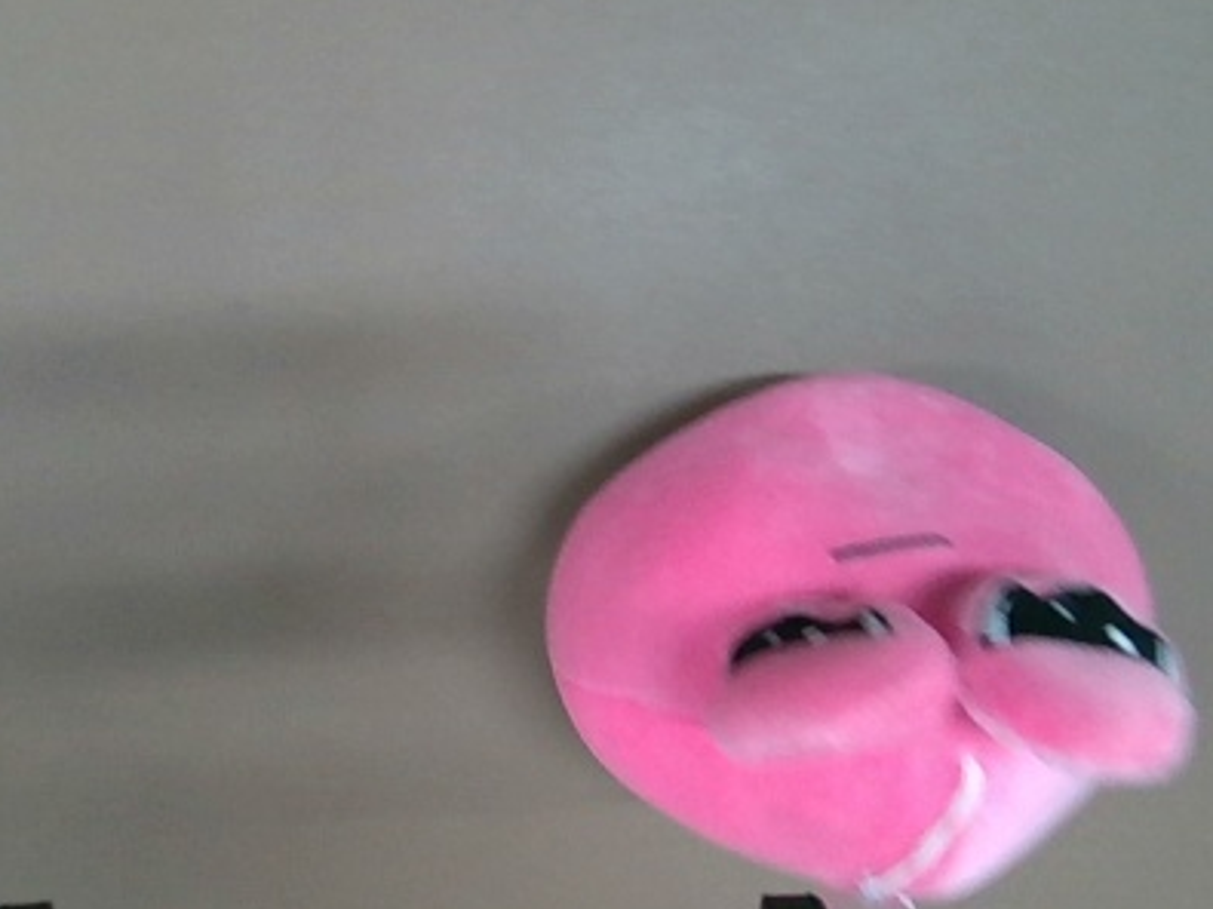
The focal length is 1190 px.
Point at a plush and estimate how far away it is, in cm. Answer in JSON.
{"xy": [855, 634], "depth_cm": 29.1}
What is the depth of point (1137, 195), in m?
0.424
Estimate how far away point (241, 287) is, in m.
0.438
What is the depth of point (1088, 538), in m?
0.353
